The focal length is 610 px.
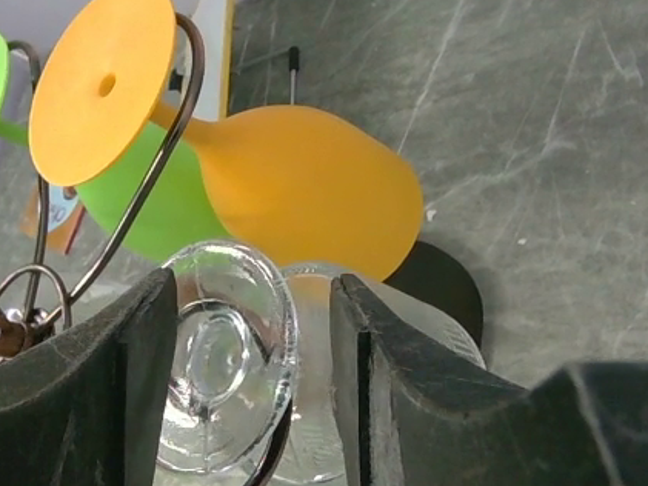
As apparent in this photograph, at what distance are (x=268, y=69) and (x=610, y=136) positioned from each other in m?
0.350

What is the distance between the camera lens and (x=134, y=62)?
0.186 m

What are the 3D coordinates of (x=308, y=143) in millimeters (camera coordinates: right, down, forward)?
(-7, -42, 253)

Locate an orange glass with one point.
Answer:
(297,188)

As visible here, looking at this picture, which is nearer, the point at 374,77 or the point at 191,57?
the point at 191,57

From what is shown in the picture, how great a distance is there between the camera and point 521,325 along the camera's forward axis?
0.436 m

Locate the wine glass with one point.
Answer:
(222, 372)

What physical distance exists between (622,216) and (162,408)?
0.370 metres

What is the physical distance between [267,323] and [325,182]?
126 millimetres

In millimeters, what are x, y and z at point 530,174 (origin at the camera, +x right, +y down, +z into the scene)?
(152, -51, 458)

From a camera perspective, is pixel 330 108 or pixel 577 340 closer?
pixel 577 340

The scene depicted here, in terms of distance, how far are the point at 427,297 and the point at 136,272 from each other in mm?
363

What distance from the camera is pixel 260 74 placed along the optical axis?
0.644 metres

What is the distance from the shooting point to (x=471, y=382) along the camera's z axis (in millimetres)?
79

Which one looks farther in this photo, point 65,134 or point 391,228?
point 391,228

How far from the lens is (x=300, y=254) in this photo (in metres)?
0.261

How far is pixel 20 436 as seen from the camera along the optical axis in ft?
0.203

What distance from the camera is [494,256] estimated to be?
45.8 centimetres

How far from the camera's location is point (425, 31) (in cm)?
54.1
